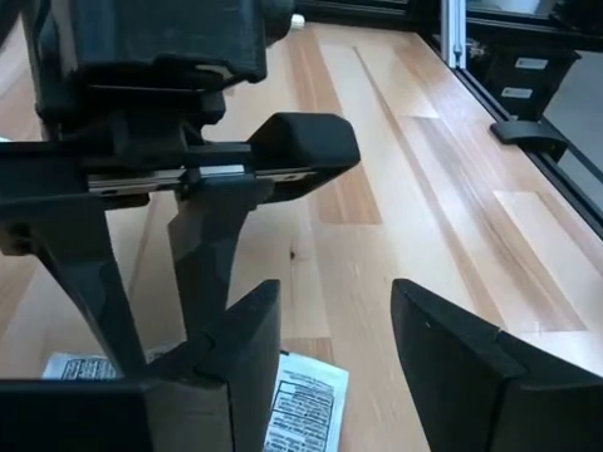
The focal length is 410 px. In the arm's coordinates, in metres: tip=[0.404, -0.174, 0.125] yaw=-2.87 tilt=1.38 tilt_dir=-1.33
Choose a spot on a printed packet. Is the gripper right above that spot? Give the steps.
Printed packet: pixel (305, 402)
Where the gripper would land: (303, 442)
Error right in the image ≈ 0.001 m
Error up in the image ≈ 0.014 m
Image right, in the arm's axes = (cos(yaw), sin(yaw)) = (cos(-2.87), sin(-2.87)) = (-0.963, -0.268)
Image up, in the arm's axes = (-sin(yaw), cos(yaw)) = (0.268, -0.963)
Move = error right × image right + error up × image up = 0.001 × (-0.963, -0.268) + 0.014 × (0.268, -0.963) = (0.003, -0.014) m
Goal = tip + move = (0.404, -0.174) + (0.003, -0.014) = (0.407, -0.188) m
Distance to move = √(0.003² + (-0.014)²) = 0.014 m
Lined up (within 0.02 m)? 0.014 < 0.02, so yes
